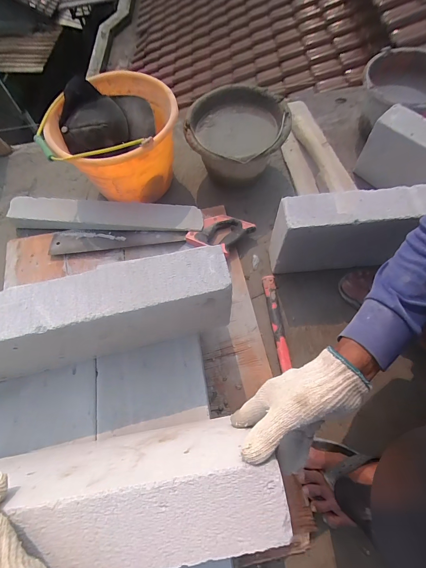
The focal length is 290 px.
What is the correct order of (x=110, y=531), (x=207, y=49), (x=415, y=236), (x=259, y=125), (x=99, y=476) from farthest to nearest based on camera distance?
(x=259, y=125) → (x=207, y=49) → (x=415, y=236) → (x=99, y=476) → (x=110, y=531)

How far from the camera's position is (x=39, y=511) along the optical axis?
277 mm

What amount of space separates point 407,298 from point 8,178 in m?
1.034

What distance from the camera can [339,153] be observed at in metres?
0.826

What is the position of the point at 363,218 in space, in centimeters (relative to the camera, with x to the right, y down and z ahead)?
(27.1, -11.8, 51.7)

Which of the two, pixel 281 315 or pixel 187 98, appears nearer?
pixel 187 98

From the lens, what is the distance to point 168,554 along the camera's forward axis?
26.8cm

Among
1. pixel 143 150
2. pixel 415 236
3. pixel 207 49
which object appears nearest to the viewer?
pixel 415 236

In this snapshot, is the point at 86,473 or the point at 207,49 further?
the point at 207,49

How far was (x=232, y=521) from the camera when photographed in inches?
10.75

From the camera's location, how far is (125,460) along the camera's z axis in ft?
1.155

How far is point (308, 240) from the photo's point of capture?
0.560 meters

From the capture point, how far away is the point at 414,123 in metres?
0.638

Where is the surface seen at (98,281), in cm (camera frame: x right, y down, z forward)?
(-16.1, -0.4, 40.2)

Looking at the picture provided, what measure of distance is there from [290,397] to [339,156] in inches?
29.82

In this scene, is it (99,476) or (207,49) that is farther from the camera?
(207,49)

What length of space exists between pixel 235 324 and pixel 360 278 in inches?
11.94

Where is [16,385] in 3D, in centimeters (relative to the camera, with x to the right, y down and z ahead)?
(-36.4, 18.9, 53.0)

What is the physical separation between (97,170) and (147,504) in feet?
2.005

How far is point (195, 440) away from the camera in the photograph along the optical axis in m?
0.375

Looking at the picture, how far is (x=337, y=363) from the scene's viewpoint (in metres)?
0.312

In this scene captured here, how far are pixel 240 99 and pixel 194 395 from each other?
71.3 centimetres

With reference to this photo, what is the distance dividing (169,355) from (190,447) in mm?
219
